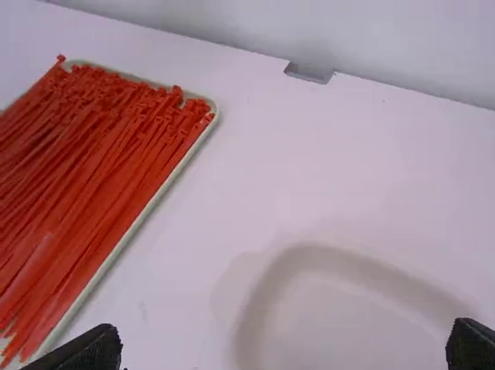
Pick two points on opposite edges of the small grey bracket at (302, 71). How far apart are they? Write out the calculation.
Physical size ≈ 6.7 cm
Edge pixels: (285, 68), (331, 77)
Size in pixels = √((331 - 285)² + (77 - 68)²) = 47 px
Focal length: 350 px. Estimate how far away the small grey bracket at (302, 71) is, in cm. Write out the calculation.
Depth = focal length · physical size / size in pixels = 350 · 6.7 / 47 = 49.9 cm
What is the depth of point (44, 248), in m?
0.333
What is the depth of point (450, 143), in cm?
39.8
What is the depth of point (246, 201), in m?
0.365
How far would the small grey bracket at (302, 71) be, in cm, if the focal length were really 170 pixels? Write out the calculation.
Depth = focal length · physical size / size in pixels = 170 · 6.7 / 47 = 24.2 cm
